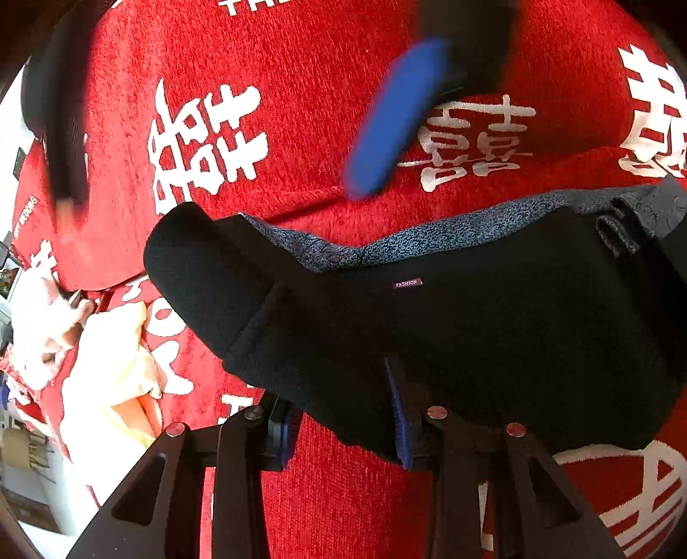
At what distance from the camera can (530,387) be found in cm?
11.7

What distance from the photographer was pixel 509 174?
255mm

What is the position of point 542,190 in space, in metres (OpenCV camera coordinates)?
(0.213, -0.110, 0.212)

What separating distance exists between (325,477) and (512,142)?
38.3cm

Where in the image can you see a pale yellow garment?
[107, 366]

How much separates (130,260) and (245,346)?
464mm

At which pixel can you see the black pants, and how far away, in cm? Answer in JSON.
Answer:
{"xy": [472, 310], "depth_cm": 15.2}

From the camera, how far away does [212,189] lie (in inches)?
10.60

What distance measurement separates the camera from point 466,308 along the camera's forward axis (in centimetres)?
15.4

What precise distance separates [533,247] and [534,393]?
4.35 inches

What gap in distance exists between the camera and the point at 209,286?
63mm

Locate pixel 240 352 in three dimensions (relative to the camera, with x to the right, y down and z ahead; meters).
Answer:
(-0.028, 0.016, 0.066)

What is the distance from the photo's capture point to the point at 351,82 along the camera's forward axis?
218 mm

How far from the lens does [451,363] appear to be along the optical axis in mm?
137

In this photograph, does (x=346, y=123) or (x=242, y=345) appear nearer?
(x=242, y=345)

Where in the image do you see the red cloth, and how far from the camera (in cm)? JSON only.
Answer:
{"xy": [301, 86], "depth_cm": 21.9}

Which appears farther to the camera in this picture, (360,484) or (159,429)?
(159,429)

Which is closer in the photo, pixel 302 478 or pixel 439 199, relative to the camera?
pixel 302 478

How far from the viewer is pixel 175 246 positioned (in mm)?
60

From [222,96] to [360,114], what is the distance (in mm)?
161
